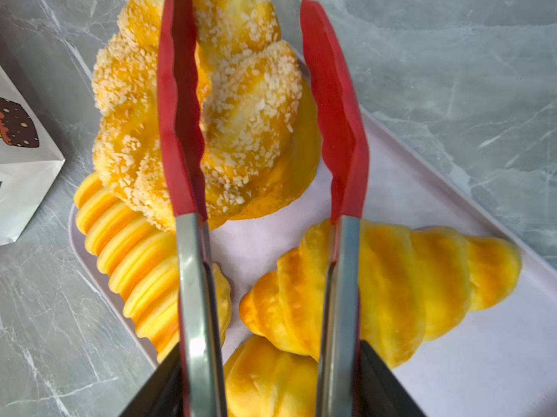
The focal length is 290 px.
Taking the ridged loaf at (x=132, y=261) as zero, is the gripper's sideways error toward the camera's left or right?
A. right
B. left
A. right
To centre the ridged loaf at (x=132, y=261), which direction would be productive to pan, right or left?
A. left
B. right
A. left
